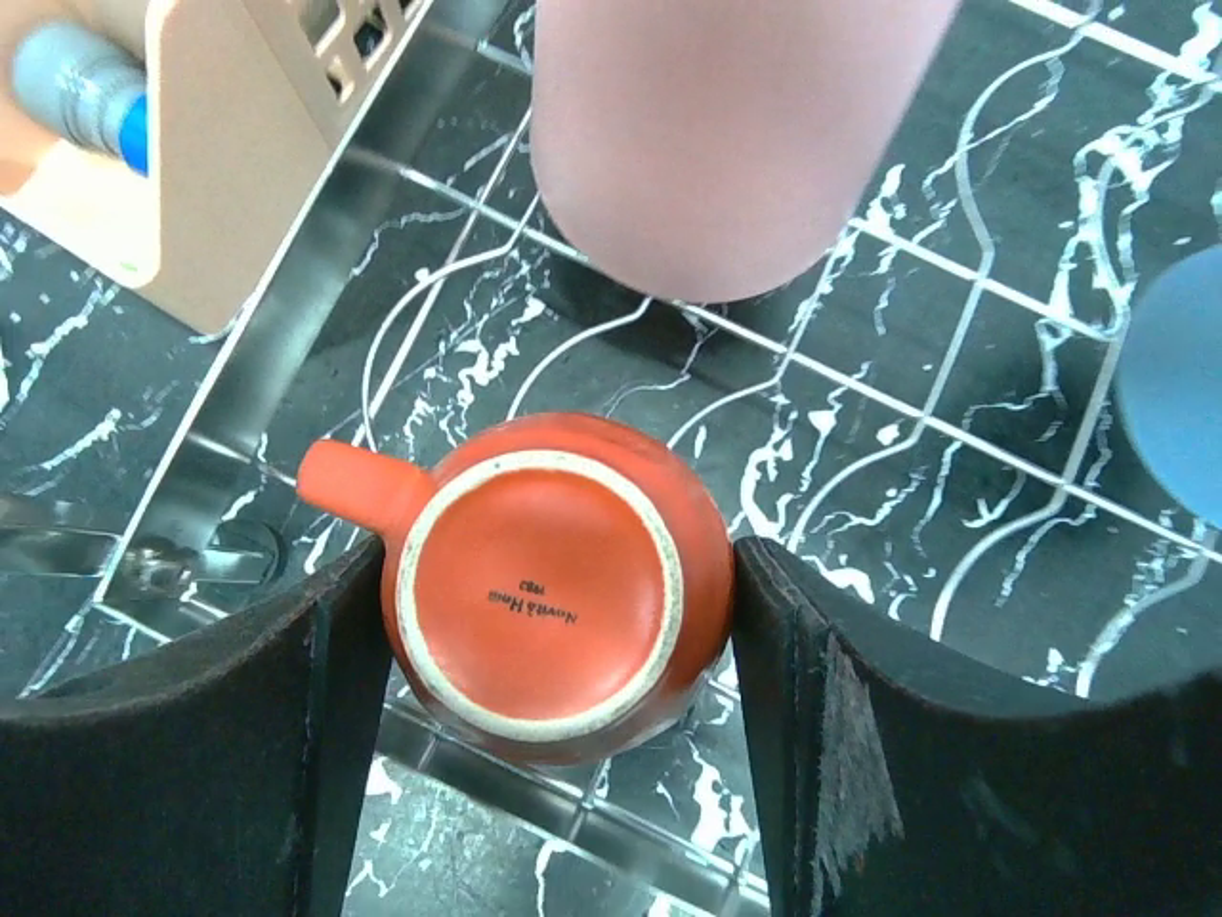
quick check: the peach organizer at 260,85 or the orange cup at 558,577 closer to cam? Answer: orange cup
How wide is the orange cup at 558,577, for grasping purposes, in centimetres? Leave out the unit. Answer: 5.6
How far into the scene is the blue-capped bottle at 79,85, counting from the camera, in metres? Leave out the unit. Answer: 0.214
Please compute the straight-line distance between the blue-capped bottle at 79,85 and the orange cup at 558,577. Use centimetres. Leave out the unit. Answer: 22.0
